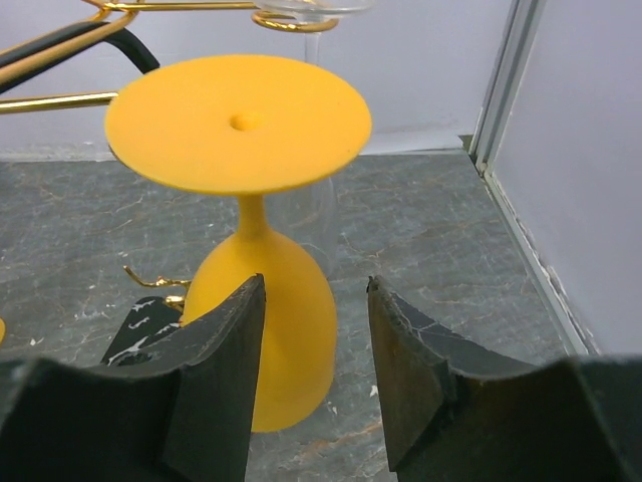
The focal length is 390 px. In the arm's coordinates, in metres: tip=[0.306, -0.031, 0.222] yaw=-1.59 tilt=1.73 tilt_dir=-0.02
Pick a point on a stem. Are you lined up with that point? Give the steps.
Stem: at (253, 221)
Going straight down, the gripper lands at: (316, 286)
Gap right in the picture ≈ -0.023 m
Gap up in the picture ≈ 0.016 m
Picture right, in the arm's axes = (cos(yaw), sin(yaw)) = (cos(-1.59), sin(-1.59)) = (-0.019, -1.000)
Picture up, in the arm's axes = (-sin(yaw), cos(yaw)) = (1.000, -0.019)
Move = gap right × picture right + gap up × picture up = -0.023 × (-0.019, -1.000) + 0.016 × (1.000, -0.019) = (0.016, 0.023) m
New position = tip + move = (0.306, -0.031) + (0.016, 0.023) = (0.322, -0.008) m
Length of the move = √(0.016² + 0.023²) = 0.028 m
Lined up (within 0.02 m)? 0.028 ≥ 0.02, so no
